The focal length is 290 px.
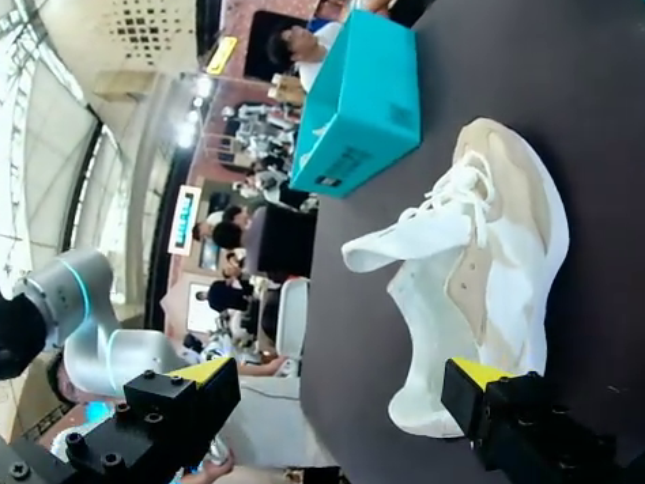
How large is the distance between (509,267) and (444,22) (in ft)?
1.535

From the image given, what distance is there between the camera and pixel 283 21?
519.5cm

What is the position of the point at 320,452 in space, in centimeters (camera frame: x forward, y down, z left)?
(76.6, 69.6, 1.9)

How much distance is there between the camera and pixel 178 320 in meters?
6.370

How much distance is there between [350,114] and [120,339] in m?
0.452

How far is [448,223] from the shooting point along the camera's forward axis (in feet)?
0.568

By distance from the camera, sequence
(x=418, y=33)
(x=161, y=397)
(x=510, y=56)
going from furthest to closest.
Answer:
1. (x=418, y=33)
2. (x=510, y=56)
3. (x=161, y=397)

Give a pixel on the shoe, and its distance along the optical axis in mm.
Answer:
(472, 263), 163 mm

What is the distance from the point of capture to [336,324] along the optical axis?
0.649m

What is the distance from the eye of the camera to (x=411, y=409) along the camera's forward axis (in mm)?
181

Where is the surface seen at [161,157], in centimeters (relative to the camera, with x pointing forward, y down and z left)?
(596.6, -209.4, 393.1)

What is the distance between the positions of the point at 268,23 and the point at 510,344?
733.6 cm

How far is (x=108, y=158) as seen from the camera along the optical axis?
16.027 feet

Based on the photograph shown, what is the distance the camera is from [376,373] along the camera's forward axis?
44.0 cm

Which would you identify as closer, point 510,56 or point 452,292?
point 452,292

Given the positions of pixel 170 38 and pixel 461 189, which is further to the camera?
pixel 170 38

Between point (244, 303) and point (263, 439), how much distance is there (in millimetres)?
2678

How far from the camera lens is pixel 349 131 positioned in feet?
1.377
